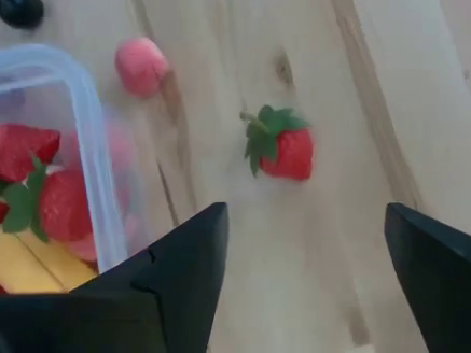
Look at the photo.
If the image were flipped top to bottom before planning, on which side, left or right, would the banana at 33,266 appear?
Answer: left
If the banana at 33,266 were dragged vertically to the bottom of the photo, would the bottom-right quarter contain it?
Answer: no
